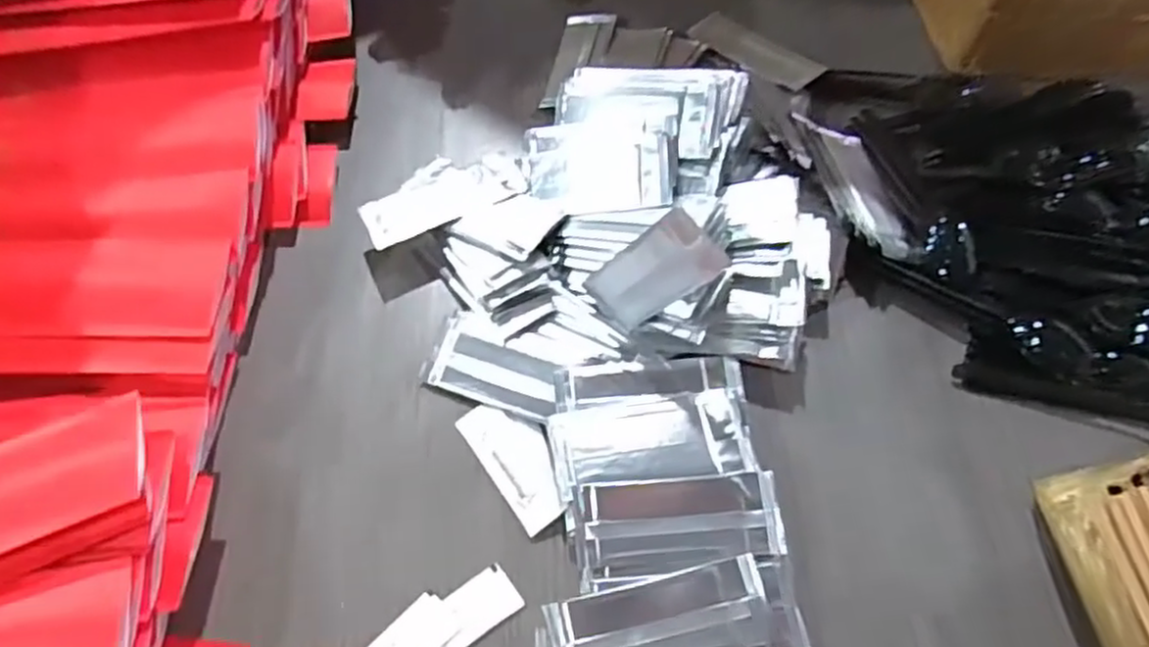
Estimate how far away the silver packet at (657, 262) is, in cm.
46.7
